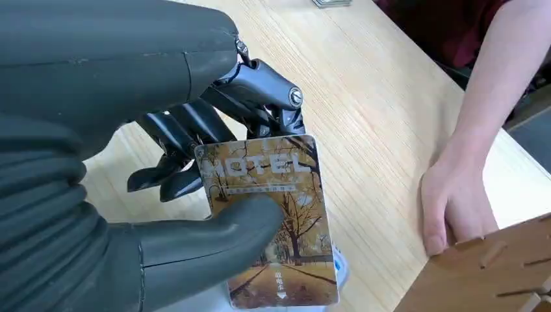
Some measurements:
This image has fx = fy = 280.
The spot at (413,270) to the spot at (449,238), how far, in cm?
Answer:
5 cm.
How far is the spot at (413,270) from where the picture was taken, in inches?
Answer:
9 in.
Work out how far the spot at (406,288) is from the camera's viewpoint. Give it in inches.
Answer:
8 in.
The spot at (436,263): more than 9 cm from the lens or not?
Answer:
Yes.
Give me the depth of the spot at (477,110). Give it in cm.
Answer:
29 cm.
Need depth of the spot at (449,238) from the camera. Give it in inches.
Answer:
10 in.
